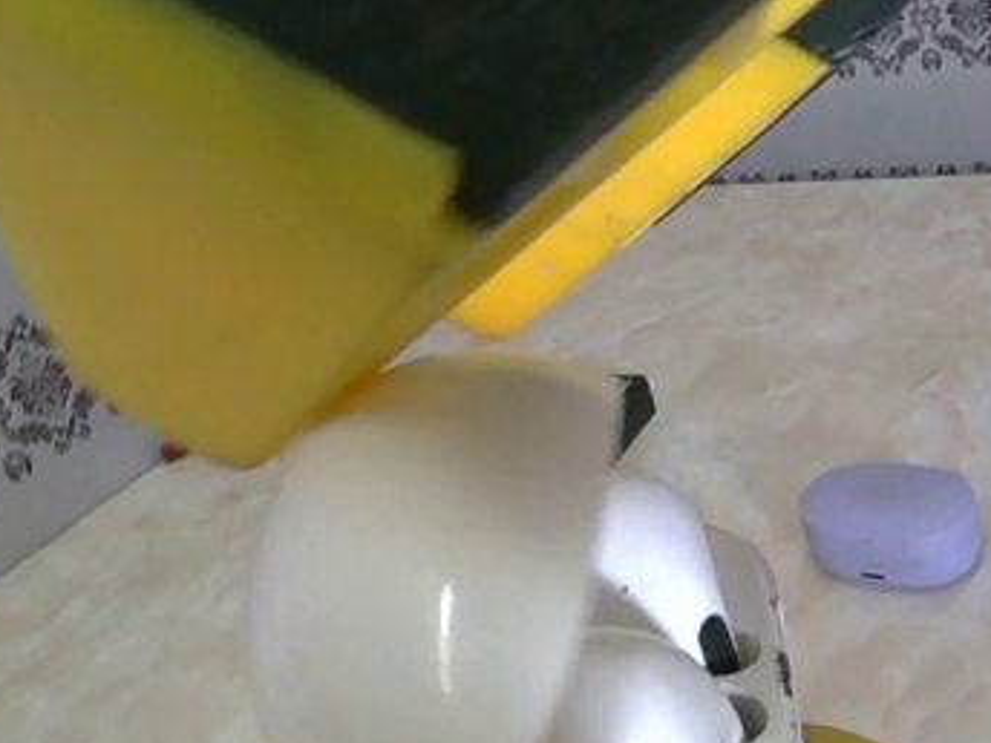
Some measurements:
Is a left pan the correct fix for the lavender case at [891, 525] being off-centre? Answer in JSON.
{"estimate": "no"}
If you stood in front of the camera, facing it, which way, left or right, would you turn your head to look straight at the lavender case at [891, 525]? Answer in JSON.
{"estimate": "left"}
